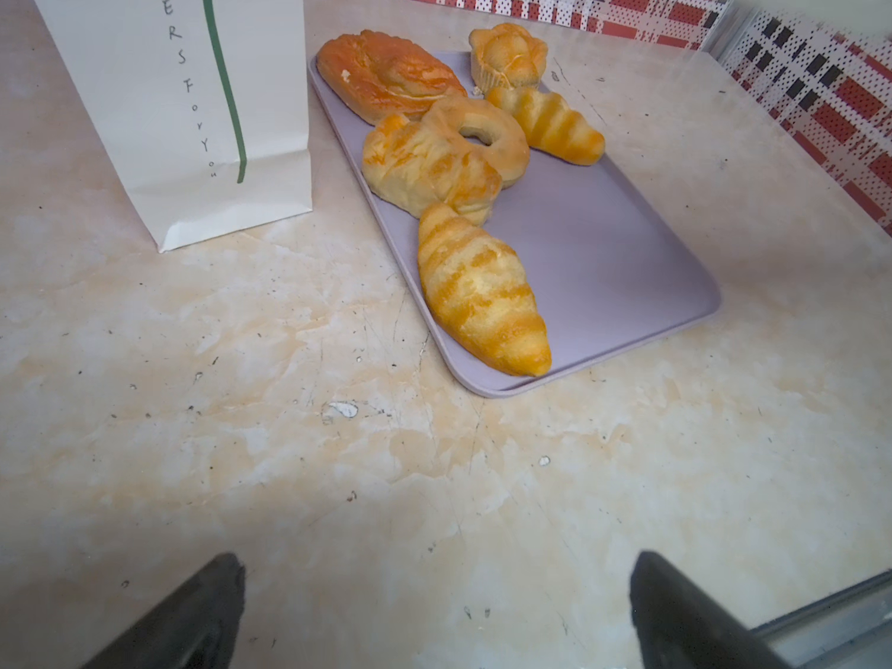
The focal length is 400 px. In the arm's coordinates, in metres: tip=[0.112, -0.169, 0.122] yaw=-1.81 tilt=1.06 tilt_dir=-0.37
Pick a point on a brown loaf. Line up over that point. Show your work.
Brown loaf: at (381, 73)
Spot straight below the gripper: (377, 605)
Offset right in the picture ≈ -0.027 m
Offset up in the picture ≈ 0.385 m
Picture right, in the arm's axes = (cos(yaw), sin(yaw)) = (cos(-1.81), sin(-1.81)) = (-0.237, -0.972)
Picture up, in the arm's axes = (-sin(yaw), cos(yaw)) = (0.972, -0.237)
Move = offset right · picture right + offset up · picture up = -0.027 · (-0.237, -0.972) + 0.385 · (0.972, -0.237) = (0.381, -0.065) m
Goal = tip + move = (0.112, -0.169) + (0.381, -0.065) = (0.493, -0.234) m
Length of the move = √(0.381² + (-0.065)²) = 0.387 m
Already lined up (within 0.02 m)? 0.387 ≥ 0.02, so no
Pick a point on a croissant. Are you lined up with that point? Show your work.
Croissant: at (471, 272)
Spot straight below the gripper: (377, 605)
Offset right in the picture ≈ 0.043 m
Offset up in the picture ≈ 0.166 m
Picture right, in the arm's axes = (cos(yaw), sin(yaw)) = (cos(-1.81), sin(-1.81)) = (-0.237, -0.972)
Picture up, in the arm's axes = (-sin(yaw), cos(yaw)) = (0.972, -0.237)
Move = offset right · picture right + offset up · picture up = 0.043 · (-0.237, -0.972) + 0.166 · (0.972, -0.237) = (0.151, -0.081) m
Goal = tip + move = (0.112, -0.169) + (0.151, -0.081) = (0.263, -0.250) m
Length of the move = √(0.151² + (-0.081)²) = 0.171 m
Lined up (within 0.02 m)? 0.171 ≥ 0.02, so no
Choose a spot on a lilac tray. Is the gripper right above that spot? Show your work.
Lilac tray: at (618, 280)
Spot straight below the gripper: (377, 605)
Offset right in the picture ≈ 0.189 m
Offset up in the picture ≈ 0.221 m
Picture right, in the arm's axes = (cos(yaw), sin(yaw)) = (cos(-1.81), sin(-1.81)) = (-0.237, -0.972)
Picture up, in the arm's axes = (-sin(yaw), cos(yaw)) = (0.972, -0.237)
Move = offset right · picture right + offset up · picture up = 0.189 · (-0.237, -0.972) + 0.221 · (0.972, -0.237) = (0.170, -0.236) m
Goal = tip + move = (0.112, -0.169) + (0.170, -0.236) = (0.282, -0.405) m
Length of the move = √(0.170² + (-0.236)²) = 0.291 m
Lined up (within 0.02 m)? 0.291 ≥ 0.02, so no
